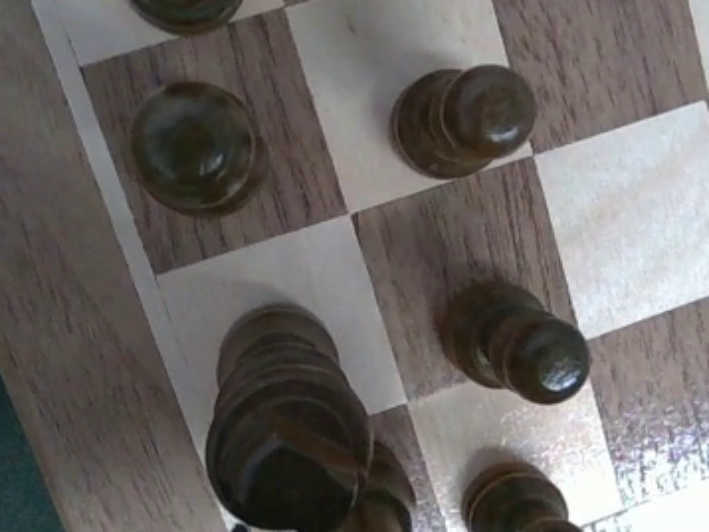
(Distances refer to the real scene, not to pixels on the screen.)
The spot at <42, 366> lies at a distance from the spot at <254, 46> of about 0.055 metres.
The distance from the camera to the spot at <535, 64> is 0.117 metres.
The vector from the spot at <36, 349> to the spot at <48, 115> has a length of 0.033 metres.
Seen from the camera, the spot at <323, 420> lies at a depth of 0.069 metres.
The estimated depth of the spot at <48, 115> from the camera is 0.110 metres.
The depth at the spot at <254, 46> is 0.112 metres.
From the viewpoint of this photo, the spot at <42, 366> is 0.113 metres away.
The range from the camera to the spot at <125, 356> is 0.114 metres.
